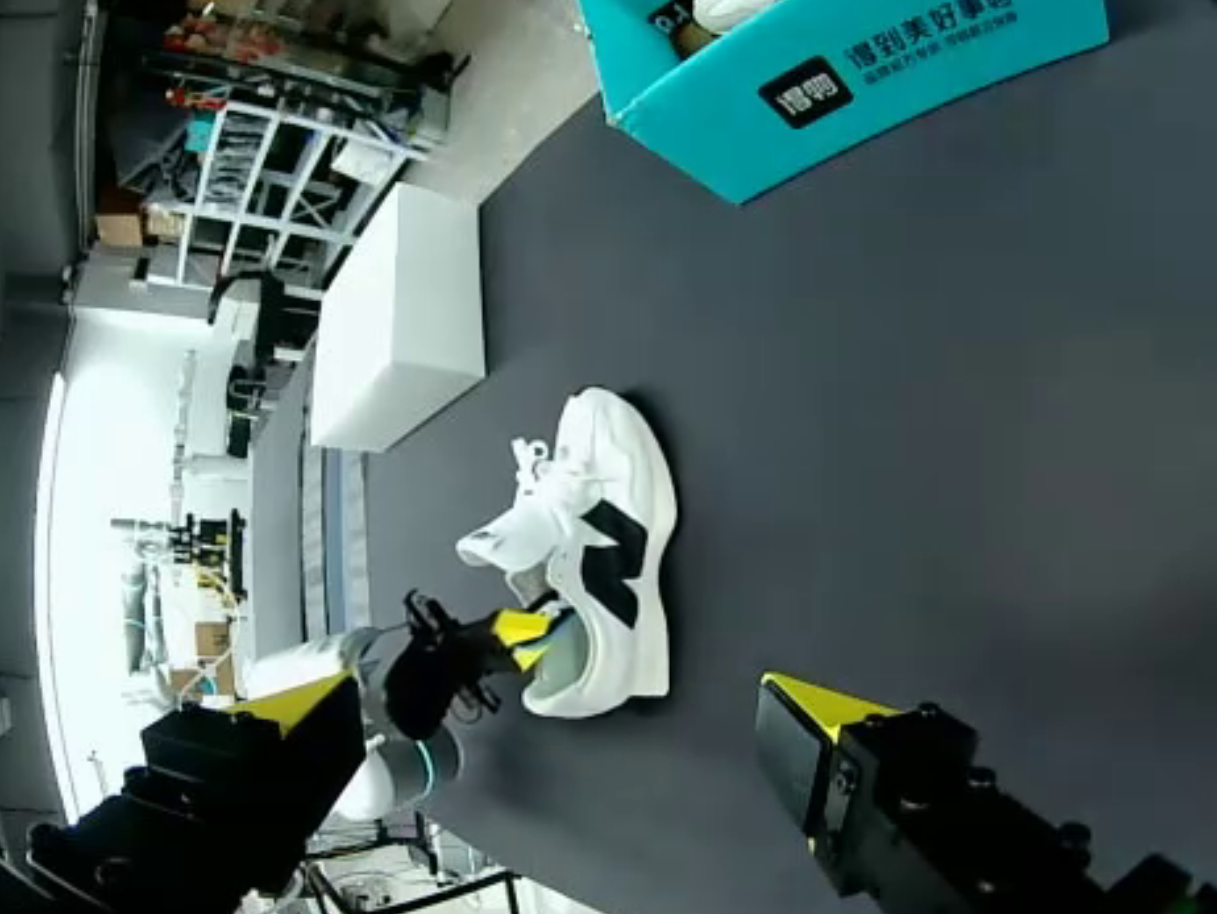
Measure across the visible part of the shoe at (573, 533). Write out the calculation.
Actual size ≈ 24.2 cm
Edges: (534, 443), (645, 697)
Size in pixels = √((645 − 534)² + (697 − 443)²) = 277 px
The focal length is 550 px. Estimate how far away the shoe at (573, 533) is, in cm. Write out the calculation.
Depth = focal length × actual size / size in pixels = 550 × 24.2 / 277 = 48.1 cm
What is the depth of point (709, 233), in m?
0.455
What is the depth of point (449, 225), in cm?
74.2
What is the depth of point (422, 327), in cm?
67.5
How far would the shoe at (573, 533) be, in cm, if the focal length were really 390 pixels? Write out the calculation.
Depth = focal length × actual size / size in pixels = 390 × 24.2 / 277 = 34.1 cm
